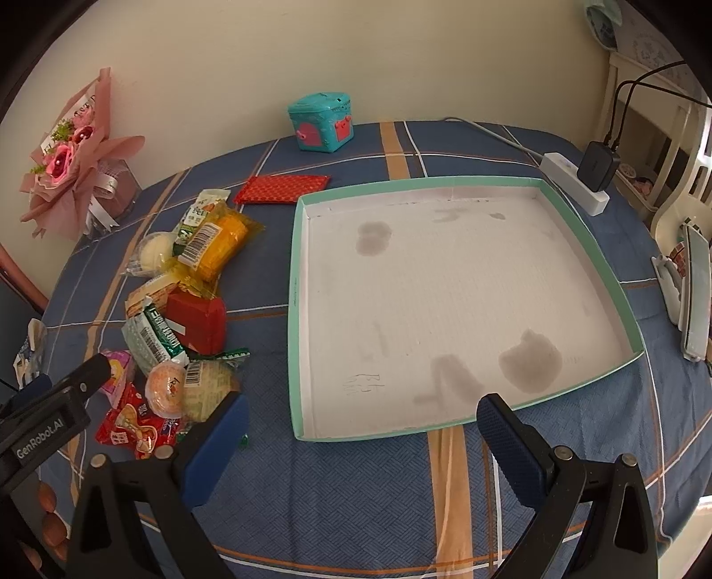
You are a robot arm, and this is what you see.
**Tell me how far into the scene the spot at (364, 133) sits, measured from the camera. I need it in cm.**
around 39.0 cm

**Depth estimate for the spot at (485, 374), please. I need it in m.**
around 0.182 m

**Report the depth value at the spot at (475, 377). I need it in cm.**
around 18.2 cm

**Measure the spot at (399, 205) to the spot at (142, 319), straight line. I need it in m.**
around 0.276 m

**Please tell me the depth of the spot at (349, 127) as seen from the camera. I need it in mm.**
around 358 mm

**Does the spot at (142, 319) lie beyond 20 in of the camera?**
no

